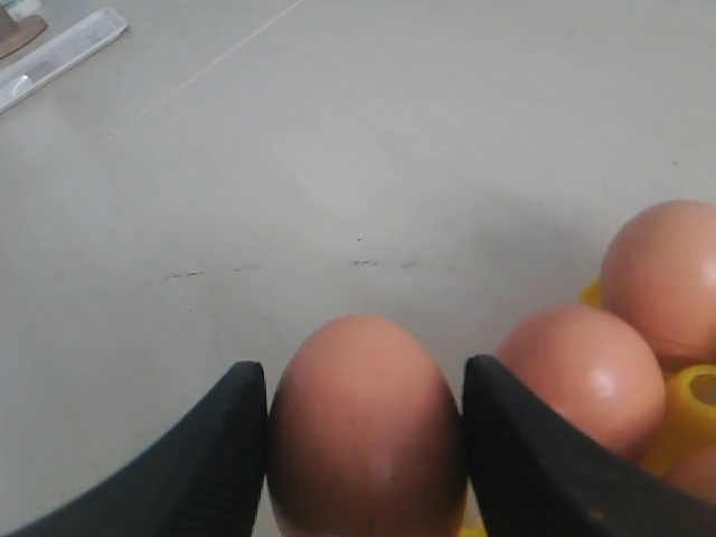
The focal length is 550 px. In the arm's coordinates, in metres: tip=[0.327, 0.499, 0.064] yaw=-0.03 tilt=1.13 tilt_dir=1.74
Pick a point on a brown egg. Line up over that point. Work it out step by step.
Brown egg: pixel (365, 432)
Where the gripper would land: (363, 401)
Offset right in the image ≈ 0.005 m
Offset up in the image ≈ -0.013 m
Image right, in the arm's axes = (cos(yaw), sin(yaw)) = (cos(-0.03), sin(-0.03)) = (1.000, -0.030)
Image up, in the arm's axes = (-sin(yaw), cos(yaw)) = (0.030, 1.000)
Move = offset right * image right + offset up * image up = 0.005 * (1.000, -0.030) + (-0.013) * (0.030, 1.000) = (0.005, -0.013) m
Target = tip + move = (0.327, 0.499) + (0.005, -0.013) = (0.332, 0.486) m
Length of the move = sqrt(0.005^2 + (-0.013)^2) = 0.014 m
Lined up to begin with (within 0.02 m)? 0.014 < 0.02, so yes
